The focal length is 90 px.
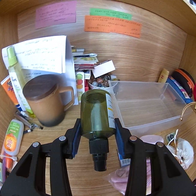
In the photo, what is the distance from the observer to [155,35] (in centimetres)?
26.0

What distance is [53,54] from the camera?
0.373 ft

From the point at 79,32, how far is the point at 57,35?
0.230 ft

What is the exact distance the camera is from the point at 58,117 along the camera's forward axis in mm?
213

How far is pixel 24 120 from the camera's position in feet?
0.689

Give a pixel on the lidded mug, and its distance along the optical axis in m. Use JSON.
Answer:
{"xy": [45, 101], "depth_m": 0.163}

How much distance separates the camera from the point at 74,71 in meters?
0.187

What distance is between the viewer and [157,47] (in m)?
0.298

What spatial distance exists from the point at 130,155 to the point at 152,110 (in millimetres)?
276

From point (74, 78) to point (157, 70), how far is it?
16.03 inches

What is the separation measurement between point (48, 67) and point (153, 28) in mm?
391

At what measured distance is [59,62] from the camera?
0.399ft

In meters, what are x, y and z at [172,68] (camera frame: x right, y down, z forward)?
(0.427, -0.168, 0.384)

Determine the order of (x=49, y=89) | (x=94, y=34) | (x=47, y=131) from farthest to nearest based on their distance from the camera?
1. (x=94, y=34)
2. (x=47, y=131)
3. (x=49, y=89)

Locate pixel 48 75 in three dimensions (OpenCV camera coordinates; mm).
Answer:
(-119, -54, 196)

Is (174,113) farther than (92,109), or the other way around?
(174,113)

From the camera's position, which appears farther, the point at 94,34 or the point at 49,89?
the point at 94,34

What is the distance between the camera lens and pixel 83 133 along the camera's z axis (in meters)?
0.090
